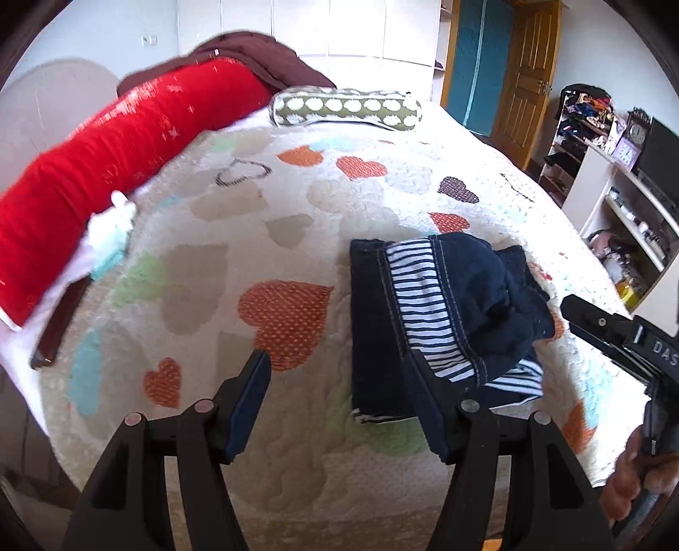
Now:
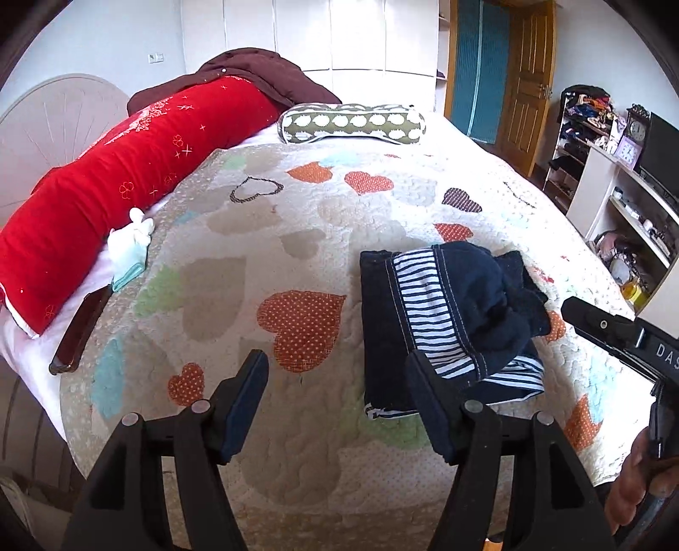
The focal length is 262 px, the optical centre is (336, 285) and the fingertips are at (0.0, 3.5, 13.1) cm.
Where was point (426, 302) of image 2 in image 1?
[421, 298]
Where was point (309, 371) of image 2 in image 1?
[292, 370]
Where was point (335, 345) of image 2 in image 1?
[320, 341]
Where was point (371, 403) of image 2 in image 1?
[359, 408]
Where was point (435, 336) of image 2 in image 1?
[430, 336]
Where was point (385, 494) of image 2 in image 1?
[373, 501]
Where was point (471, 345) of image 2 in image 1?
[470, 347]
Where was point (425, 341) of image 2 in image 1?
[419, 342]
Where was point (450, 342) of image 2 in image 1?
[447, 343]
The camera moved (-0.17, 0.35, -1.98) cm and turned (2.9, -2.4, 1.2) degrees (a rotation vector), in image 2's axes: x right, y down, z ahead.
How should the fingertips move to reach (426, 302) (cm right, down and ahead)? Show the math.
In image 1: (421, 298)
Lens distortion: small
Without the rotation = (421, 298) rotated by (-2.9, 2.4, -1.2) degrees = (434, 310)
Parallax in x = 434 - 426 = 8 px, too small to triangulate
Estimated depth ≈ 19.4 cm
Right of the camera ≈ 6.9 cm
Down from the camera ≈ 1.3 cm
From the fingertips = (right, down, depth) - fingertips = (6.9, 1.3, 19.4) - (0.0, 3.5, 13.1) = (6.9, -2.2, 6.3) cm
Would the fingertips close on that exact spot? no
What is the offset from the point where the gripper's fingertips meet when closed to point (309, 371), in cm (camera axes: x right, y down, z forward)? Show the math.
In image 1: (292, 370)
Lens distortion: small
Without the rotation = (292, 370) rotated by (-2.9, 2.4, -1.2) degrees = (304, 385)
Parallax in y = 385 - 371 = 14 px
Pixels from centre = 385 - 285 = 100 px
Depth = (focal length × move down - pixels from centre × move ahead) / parallax = (262 × 0.35 - 100 × (-1.98)) / 14 = (91.7 - (-198)) / 14 = 289.7 / 14 = 20.7 cm
Right of the camera ≈ -2.3 cm
Down from the camera ≈ 7.1 cm
From the fingertips = (right, down, depth) - fingertips = (-2.3, 7.1, 20.7) - (0.0, 3.5, 13.1) = (-2.3, 3.6, 7.6) cm
Would the fingertips close on that exact spot? no
